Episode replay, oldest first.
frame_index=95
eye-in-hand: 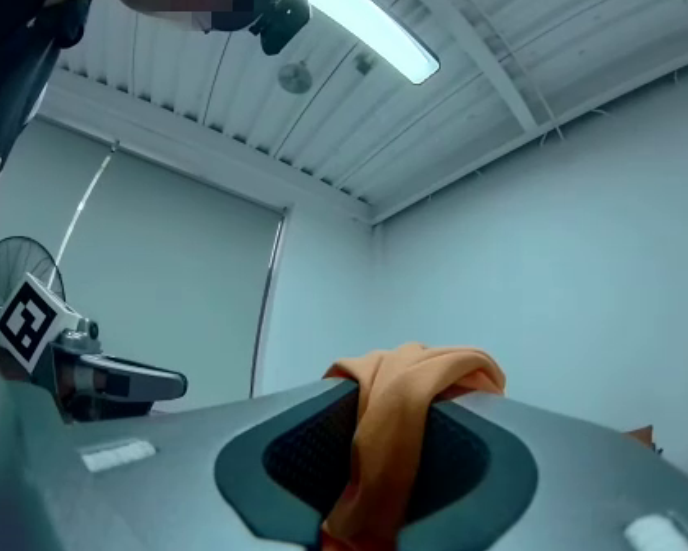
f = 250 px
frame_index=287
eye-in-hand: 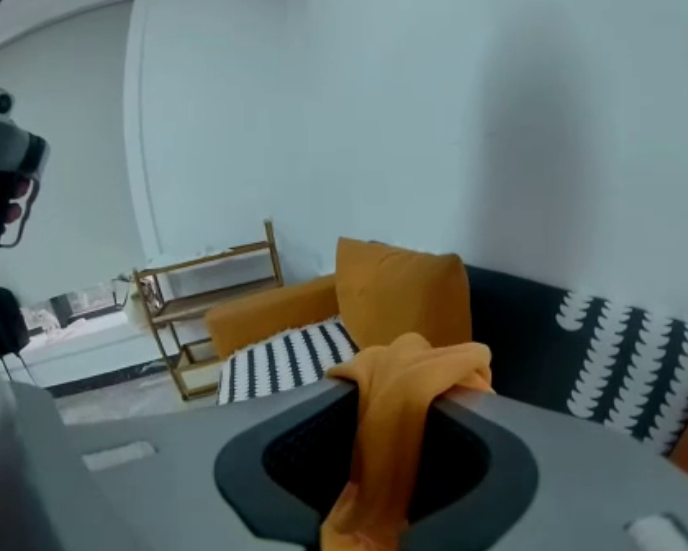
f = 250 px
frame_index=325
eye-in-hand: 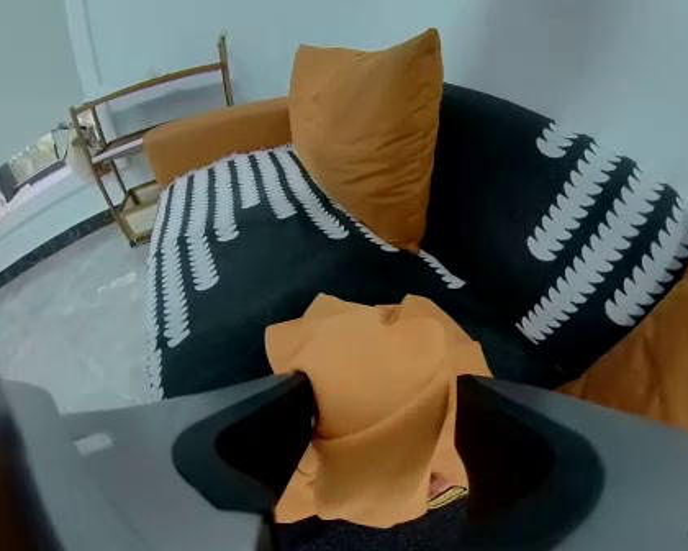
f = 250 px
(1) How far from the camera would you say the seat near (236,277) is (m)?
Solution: 0.43 m
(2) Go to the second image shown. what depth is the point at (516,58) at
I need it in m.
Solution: 0.27 m
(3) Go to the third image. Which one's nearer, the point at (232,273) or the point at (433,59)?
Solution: The point at (433,59)
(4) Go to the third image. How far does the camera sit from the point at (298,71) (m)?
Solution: 0.53 m
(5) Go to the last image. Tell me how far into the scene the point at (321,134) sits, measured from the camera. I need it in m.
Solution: 0.47 m
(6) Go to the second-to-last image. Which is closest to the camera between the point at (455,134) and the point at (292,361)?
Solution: The point at (455,134)
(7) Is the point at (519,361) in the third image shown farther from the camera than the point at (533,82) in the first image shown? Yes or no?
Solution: No
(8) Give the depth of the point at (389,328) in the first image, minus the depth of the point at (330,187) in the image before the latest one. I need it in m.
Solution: 1.12 m
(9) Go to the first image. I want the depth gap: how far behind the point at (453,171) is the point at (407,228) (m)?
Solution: 0.60 m
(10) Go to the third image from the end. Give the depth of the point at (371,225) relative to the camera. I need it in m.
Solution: 2.72 m
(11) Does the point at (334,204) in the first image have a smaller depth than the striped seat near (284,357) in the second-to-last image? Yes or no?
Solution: No
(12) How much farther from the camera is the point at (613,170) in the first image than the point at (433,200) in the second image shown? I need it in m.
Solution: 0.27 m
